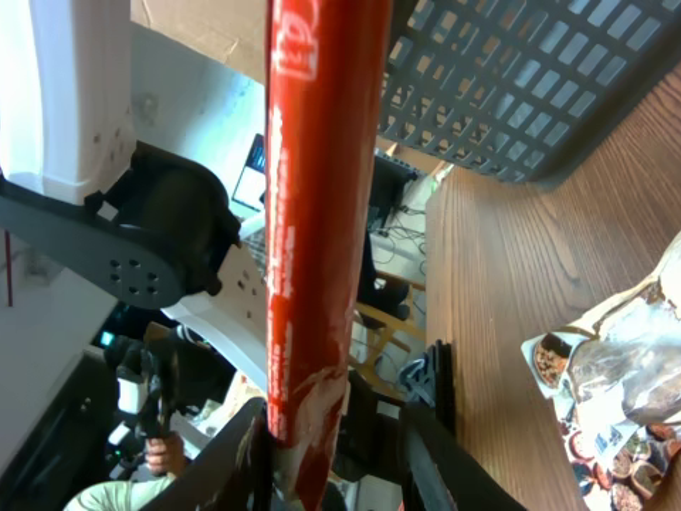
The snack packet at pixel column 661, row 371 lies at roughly 27.4 centimeters from the camera.
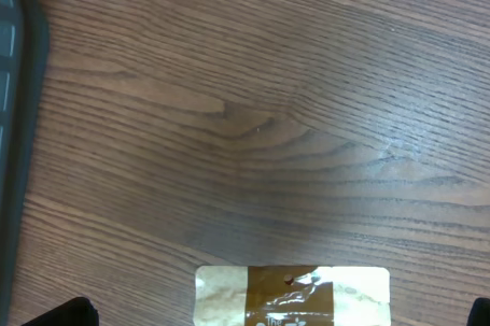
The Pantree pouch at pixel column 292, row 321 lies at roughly 27.1 centimeters from the camera.
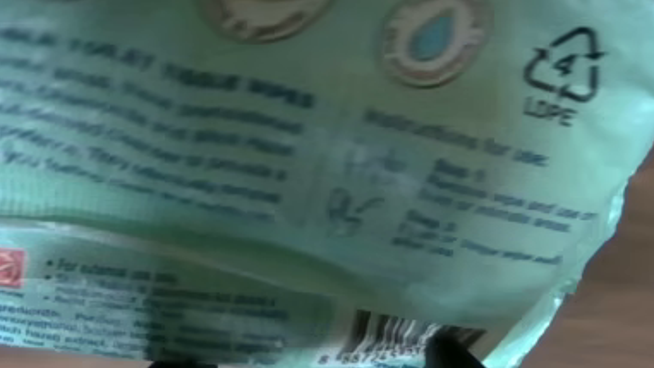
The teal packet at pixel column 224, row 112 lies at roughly 6.5 centimeters from the camera.
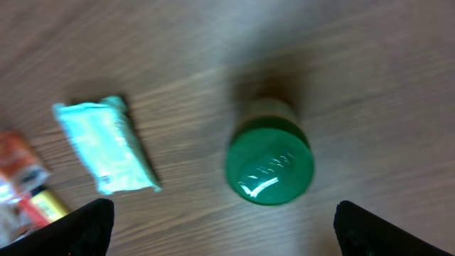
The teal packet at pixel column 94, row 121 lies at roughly 23.8 centimeters from the camera.
